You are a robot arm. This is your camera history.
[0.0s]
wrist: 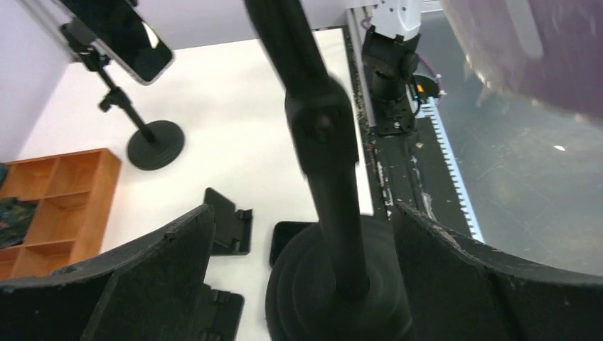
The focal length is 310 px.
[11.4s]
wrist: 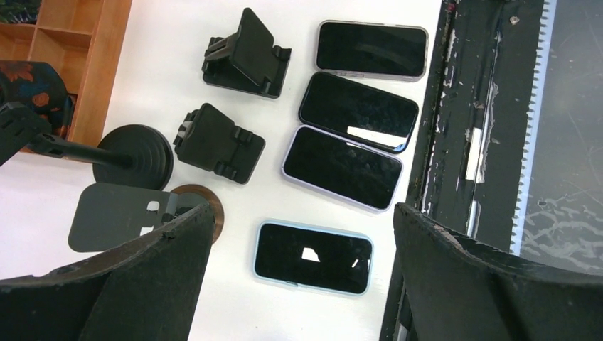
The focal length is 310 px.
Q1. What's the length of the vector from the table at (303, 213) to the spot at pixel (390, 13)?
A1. 30 centimeters.

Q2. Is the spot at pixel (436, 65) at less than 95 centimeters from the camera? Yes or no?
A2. Yes.

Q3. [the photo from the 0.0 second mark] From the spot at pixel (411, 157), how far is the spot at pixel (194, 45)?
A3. 64 centimeters.

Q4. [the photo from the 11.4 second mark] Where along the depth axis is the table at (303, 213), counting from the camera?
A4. 41 centimeters.

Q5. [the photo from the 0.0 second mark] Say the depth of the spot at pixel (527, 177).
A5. 48 centimeters.

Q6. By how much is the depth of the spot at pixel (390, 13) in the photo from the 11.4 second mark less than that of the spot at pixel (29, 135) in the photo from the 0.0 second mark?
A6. 23 centimeters.

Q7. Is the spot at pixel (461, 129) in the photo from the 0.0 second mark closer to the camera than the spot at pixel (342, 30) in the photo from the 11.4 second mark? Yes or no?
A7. No.

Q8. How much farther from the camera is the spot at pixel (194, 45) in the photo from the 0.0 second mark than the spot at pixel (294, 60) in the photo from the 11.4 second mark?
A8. 38 centimeters.

